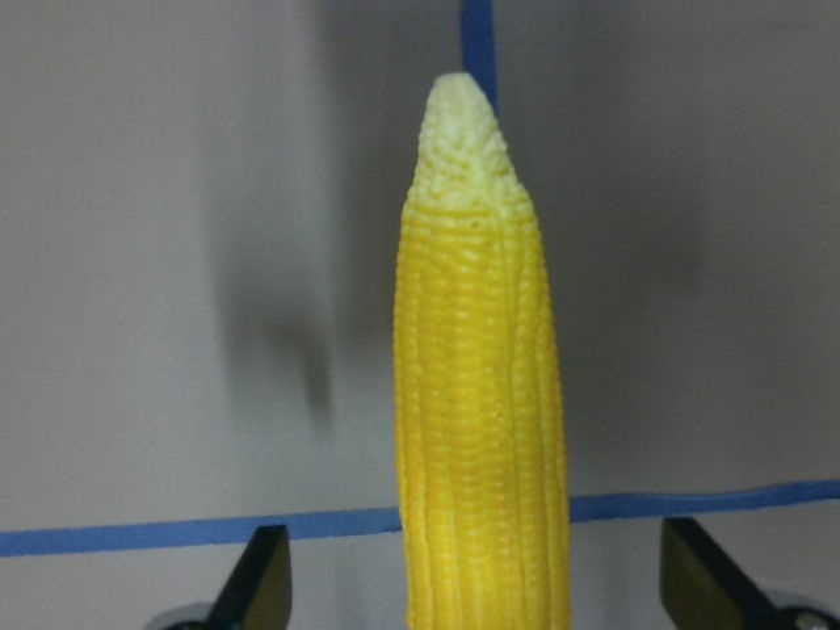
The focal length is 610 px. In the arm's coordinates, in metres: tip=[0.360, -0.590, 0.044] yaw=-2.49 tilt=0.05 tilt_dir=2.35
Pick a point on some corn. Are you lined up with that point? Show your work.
Corn: at (479, 407)
Spot straight below the gripper: (469, 526)
Offset right in the picture ≈ 0.003 m
Offset up in the picture ≈ 0.033 m
Picture right, in the arm's axes = (cos(yaw), sin(yaw)) = (cos(-2.49), sin(-2.49)) = (-0.795, -0.606)
Picture up, in the arm's axes = (-sin(yaw), cos(yaw)) = (0.606, -0.795)
Move = offset right × picture right + offset up × picture up = 0.003 × (-0.795, -0.606) + 0.033 × (0.606, -0.795) = (0.018, -0.028) m
Target = tip + move = (0.360, -0.590) + (0.018, -0.028) = (0.378, -0.618) m
Length of the move = √(0.018² + (-0.028)²) = 0.033 m
Lined up (within 0.02 m)? 0.033 ≥ 0.02, so no
